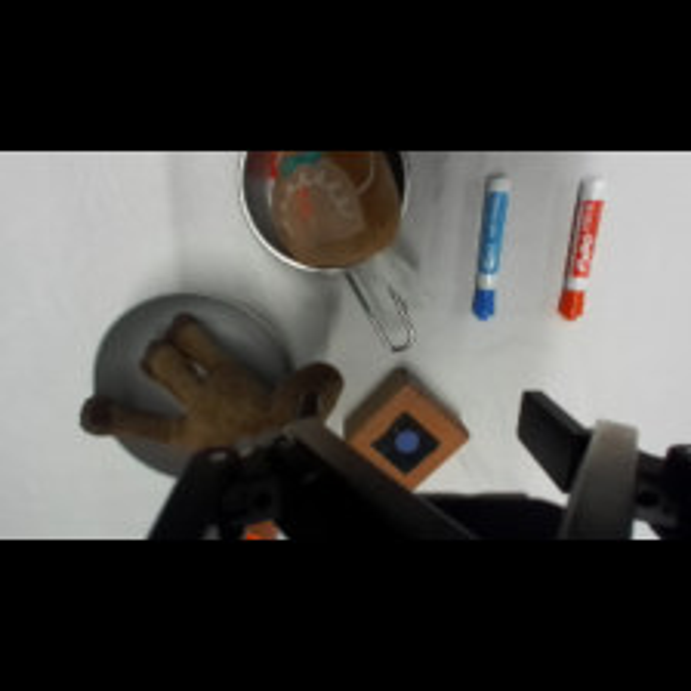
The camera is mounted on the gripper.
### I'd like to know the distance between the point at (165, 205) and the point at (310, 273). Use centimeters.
14.3 centimetres.

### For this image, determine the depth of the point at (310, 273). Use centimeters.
35.5 centimetres.

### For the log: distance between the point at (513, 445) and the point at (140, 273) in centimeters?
42.0 centimetres.

